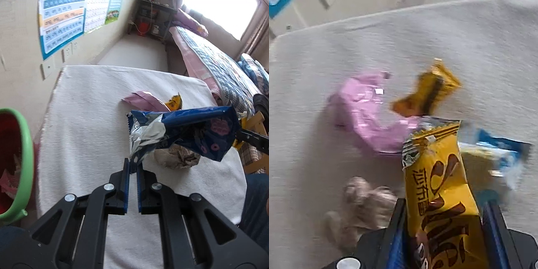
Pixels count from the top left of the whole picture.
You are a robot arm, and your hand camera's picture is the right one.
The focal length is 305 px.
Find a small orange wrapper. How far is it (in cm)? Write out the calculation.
Position in the image: (429, 91)
Edges: (416, 84), (437, 106)
Size in pixels = sqrt((437 - 416)**2 + (106 - 84)**2) = 30 px
Real size ~ 2.6 cm
Distance from the camera = focal length * real size / size in pixels = 305 * 2.6 / 30 = 26.4 cm
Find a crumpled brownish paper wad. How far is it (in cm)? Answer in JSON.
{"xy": [360, 207], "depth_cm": 20.2}
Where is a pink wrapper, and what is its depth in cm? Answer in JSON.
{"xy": [365, 118], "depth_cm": 24.6}
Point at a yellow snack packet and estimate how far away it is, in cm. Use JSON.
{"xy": [439, 212], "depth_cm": 10.5}
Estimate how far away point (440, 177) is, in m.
0.113
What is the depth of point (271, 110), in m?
0.346
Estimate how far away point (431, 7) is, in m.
0.375
